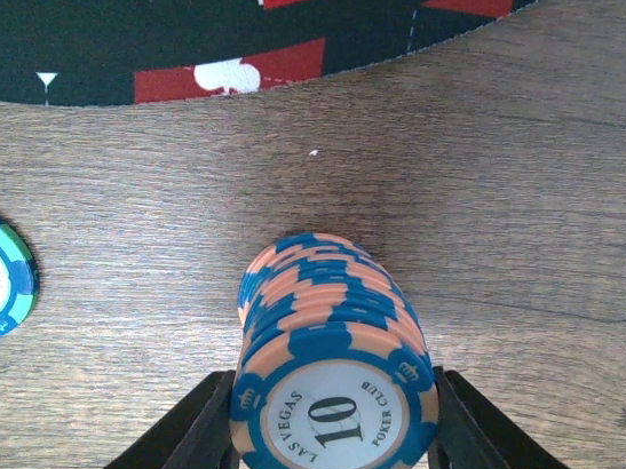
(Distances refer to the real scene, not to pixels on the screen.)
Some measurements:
From pixel column 335, row 18 to pixel column 134, row 358 it is 11 centimetres.
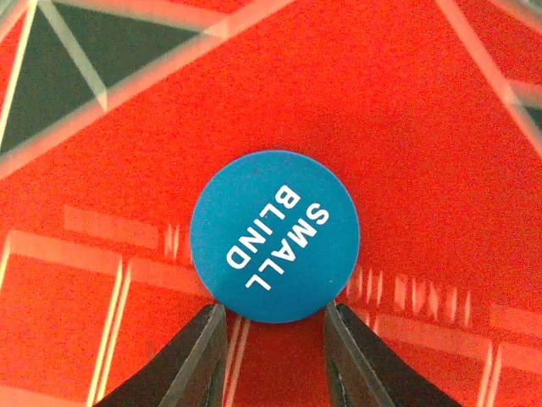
From pixel column 202, row 269 to pixel column 80, row 378 it is 5 centimetres.
